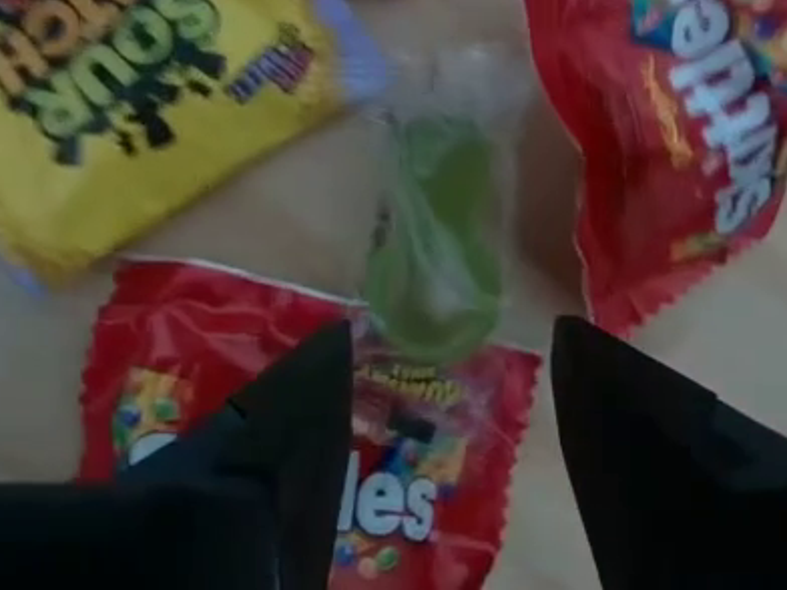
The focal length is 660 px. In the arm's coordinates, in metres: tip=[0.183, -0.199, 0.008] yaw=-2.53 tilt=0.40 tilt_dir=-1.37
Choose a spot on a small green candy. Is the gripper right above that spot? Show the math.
Small green candy: pixel (434, 239)
Spot straight below the gripper: (425, 334)
Error right in the image ≈ 0.001 m
Error up in the image ≈ 0.017 m
Image right, in the arm's axes = (cos(yaw), sin(yaw)) = (cos(-2.53), sin(-2.53)) = (-0.819, -0.574)
Image up, in the arm's axes = (-sin(yaw), cos(yaw)) = (0.574, -0.819)
Move = error right × image right + error up × image up = 0.001 × (-0.819, -0.574) + 0.017 × (0.574, -0.819) = (0.009, -0.014) m
Target = tip + move = (0.183, -0.199) + (0.009, -0.014) = (0.192, -0.213) m
Distance to move = √(0.009² + (-0.014)²) = 0.017 m
Lined up (within 0.02 m)? 0.017 < 0.02, so yes
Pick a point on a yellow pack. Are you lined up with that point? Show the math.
Yellow pack: pixel (99, 69)
Spot straight below the gripper: (425, 334)
Error right in the image ≈ -0.057 m
Error up in the image ≈ 0.047 m
Image right, in the arm's axes = (cos(yaw), sin(yaw)) = (cos(-2.53), sin(-2.53)) = (-0.819, -0.574)
Image up, in the arm's axes = (-sin(yaw), cos(yaw)) = (0.574, -0.819)
Move = error right × image right + error up × image up = -0.057 × (-0.819, -0.574) + 0.047 × (0.574, -0.819) = (0.074, -0.006) m
Target = tip + move = (0.183, -0.199) + (0.074, -0.006) = (0.257, -0.205) m
Distance to move = √(0.074² + (-0.006)²) = 0.074 m
Lined up (within 0.02 m)? 0.074 ≥ 0.02, so no
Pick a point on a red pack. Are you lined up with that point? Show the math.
Red pack: pixel (699, 89)
Spot straight below the gripper: (425, 334)
Error right in the image ≈ 0.041 m
Error up in the image ≈ 0.042 m
Image right, in the arm's axes = (cos(yaw), sin(yaw)) = (cos(-2.53), sin(-2.53)) = (-0.819, -0.574)
Image up, in the arm's axes = (-sin(yaw), cos(yaw)) = (0.574, -0.819)
Move = error right × image right + error up × image up = 0.041 × (-0.819, -0.574) + 0.042 × (0.574, -0.819) = (-0.009, -0.058) m
Target = tip + move = (0.183, -0.199) + (-0.009, -0.058) = (0.174, -0.257) m
Distance to move = √((-0.009)² + (-0.058)²) = 0.059 m
Lined up (within 0.02 m)? 0.059 ≥ 0.02, so no
